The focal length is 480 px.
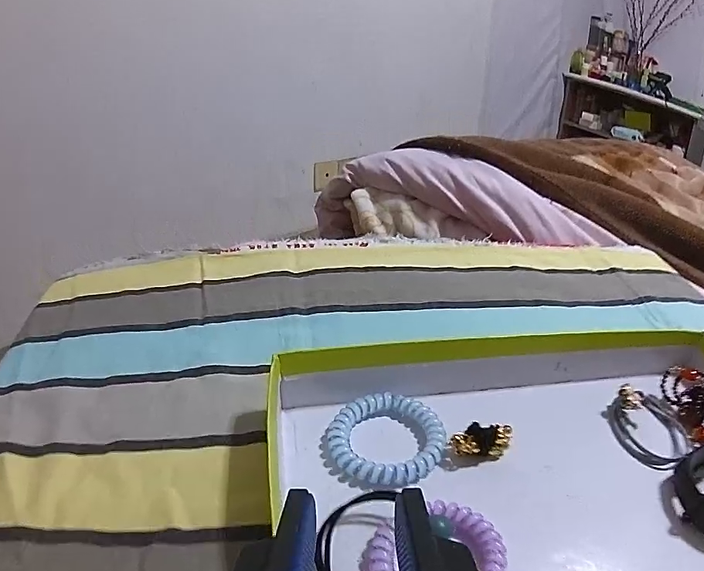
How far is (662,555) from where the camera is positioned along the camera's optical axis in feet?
0.49

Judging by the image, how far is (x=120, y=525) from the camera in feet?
0.53

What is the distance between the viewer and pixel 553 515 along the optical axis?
17.3cm

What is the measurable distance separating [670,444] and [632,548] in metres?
0.08

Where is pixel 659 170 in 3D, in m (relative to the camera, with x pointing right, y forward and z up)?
(0.736, 0.966, 0.318)

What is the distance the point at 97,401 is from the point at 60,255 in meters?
0.99

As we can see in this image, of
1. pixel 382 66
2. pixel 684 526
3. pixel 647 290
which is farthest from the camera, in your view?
pixel 382 66

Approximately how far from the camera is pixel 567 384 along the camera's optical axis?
251 millimetres

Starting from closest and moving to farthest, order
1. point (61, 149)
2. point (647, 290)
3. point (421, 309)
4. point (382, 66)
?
point (421, 309) < point (647, 290) < point (61, 149) < point (382, 66)

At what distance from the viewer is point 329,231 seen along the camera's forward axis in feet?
2.46

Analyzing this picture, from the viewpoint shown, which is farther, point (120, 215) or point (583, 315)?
point (120, 215)

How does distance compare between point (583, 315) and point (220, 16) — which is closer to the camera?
point (583, 315)

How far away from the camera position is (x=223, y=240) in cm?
132.0

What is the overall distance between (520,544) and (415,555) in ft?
0.36

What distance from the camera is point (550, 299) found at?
0.34 metres

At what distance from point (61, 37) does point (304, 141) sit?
759 mm

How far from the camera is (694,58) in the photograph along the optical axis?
184.1 centimetres

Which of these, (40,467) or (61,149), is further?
(61,149)

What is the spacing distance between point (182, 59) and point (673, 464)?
1.21m

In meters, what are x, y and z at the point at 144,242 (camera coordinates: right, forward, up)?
(-0.538, 1.164, 0.130)

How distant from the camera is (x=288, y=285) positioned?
33.4 cm

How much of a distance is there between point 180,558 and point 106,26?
1.13 meters

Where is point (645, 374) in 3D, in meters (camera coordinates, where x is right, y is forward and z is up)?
(0.191, 0.263, -0.050)
